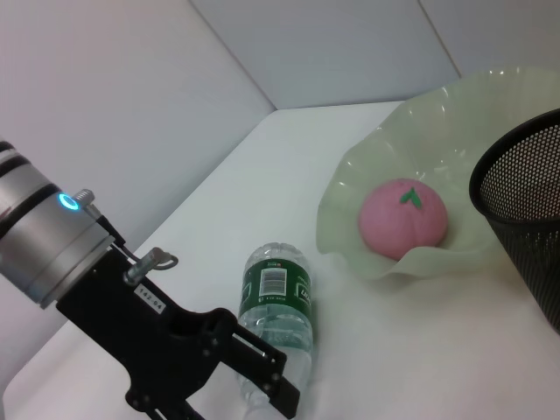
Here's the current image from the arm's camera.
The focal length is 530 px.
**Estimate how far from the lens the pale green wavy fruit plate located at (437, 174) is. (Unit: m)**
0.477

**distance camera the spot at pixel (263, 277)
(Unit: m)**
0.425

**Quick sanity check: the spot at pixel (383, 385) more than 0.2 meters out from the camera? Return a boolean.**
True

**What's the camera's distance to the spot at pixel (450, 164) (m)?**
0.475

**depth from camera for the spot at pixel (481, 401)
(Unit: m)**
0.306

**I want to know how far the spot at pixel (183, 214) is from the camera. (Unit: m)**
0.817

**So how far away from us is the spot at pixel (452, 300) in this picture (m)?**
0.371

